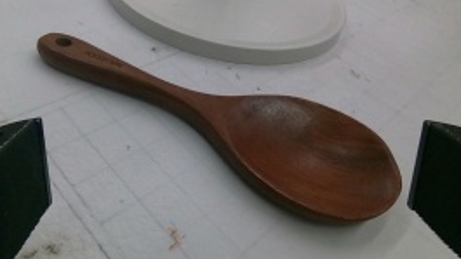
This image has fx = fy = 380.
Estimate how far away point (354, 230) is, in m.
0.176
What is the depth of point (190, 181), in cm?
18.2
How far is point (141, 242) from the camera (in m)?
0.155
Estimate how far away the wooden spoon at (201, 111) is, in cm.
20.3
